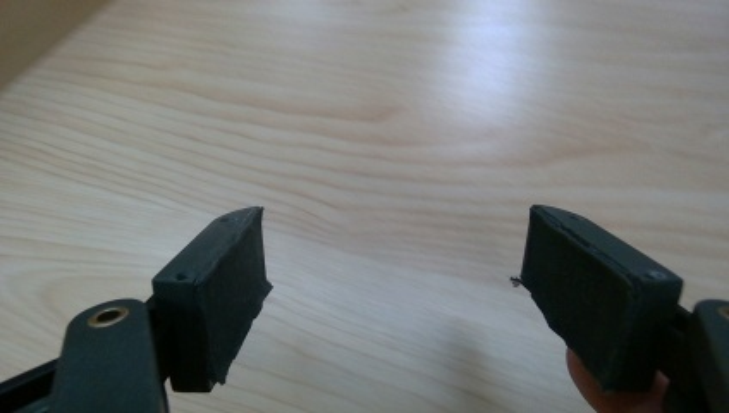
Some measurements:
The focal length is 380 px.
(1) Is pixel x=389, y=18 further away from the camera than pixel x=85, y=102? Answer yes or no.
Solution: Yes
(2) Tell me the distance between pixel x=506, y=329 and pixel x=346, y=119. Report lengths in centimeters. Leave out the unit.
Solution: 11.9
(3) How much distance separates the camera from pixel x=81, y=186? Report lengths in centimeters. Leave out the unit.
Solution: 16.8
